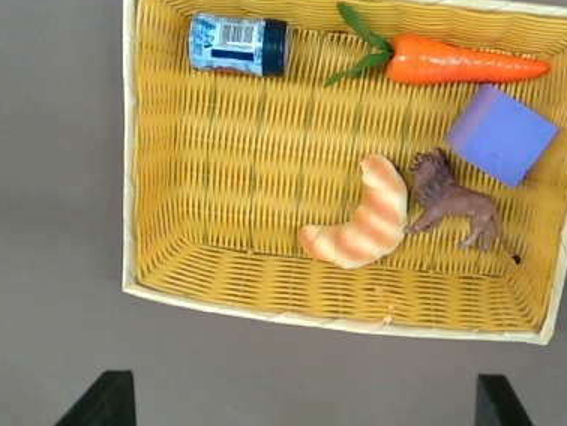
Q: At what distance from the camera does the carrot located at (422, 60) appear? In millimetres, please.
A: It's roughly 481 millimetres from the lens.
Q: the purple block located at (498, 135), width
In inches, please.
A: I'd put it at 2.9 inches.
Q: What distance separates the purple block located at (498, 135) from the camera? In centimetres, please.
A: Looks like 46.9 centimetres.
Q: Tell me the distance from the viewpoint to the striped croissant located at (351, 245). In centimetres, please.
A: 52.5 centimetres, roughly.
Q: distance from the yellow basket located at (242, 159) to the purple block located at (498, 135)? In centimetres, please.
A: Looks like 23.3 centimetres.
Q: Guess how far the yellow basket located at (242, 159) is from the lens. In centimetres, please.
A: Approximately 54.2 centimetres.
